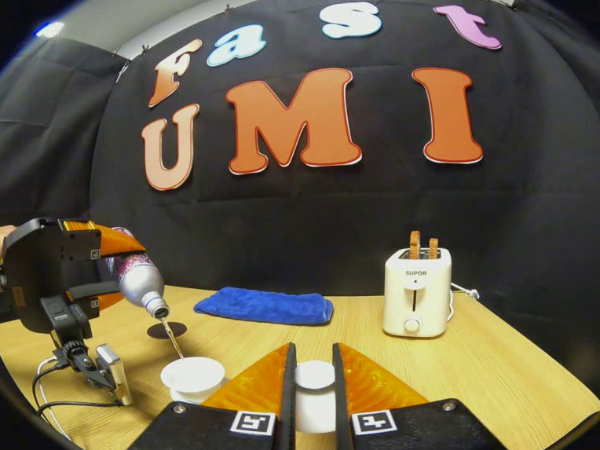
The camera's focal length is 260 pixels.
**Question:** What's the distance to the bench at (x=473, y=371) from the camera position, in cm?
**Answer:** I'd say 24.2 cm.

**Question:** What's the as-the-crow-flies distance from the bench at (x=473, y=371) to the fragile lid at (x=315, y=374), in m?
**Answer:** Around 0.315 m, point to point.

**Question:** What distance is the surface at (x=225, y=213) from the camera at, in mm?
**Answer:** 737 mm.

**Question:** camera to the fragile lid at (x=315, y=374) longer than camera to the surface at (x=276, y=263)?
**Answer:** No

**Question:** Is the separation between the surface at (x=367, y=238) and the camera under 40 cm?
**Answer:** No

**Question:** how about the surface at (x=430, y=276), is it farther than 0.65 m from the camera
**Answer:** No

